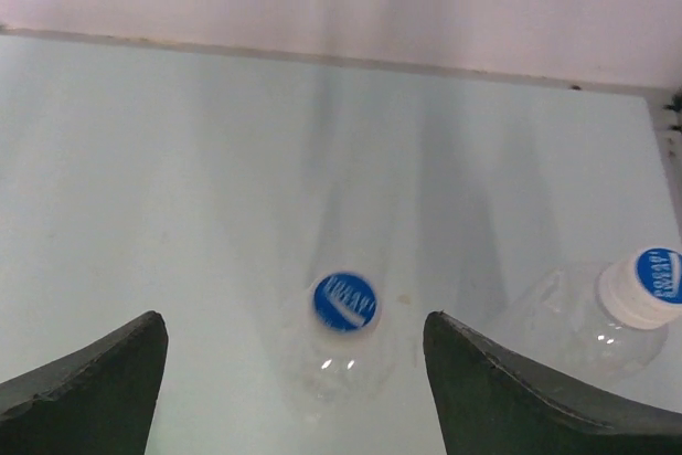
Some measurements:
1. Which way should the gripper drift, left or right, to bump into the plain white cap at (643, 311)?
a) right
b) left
a)
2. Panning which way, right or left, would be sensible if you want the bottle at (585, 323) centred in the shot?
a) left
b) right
b)
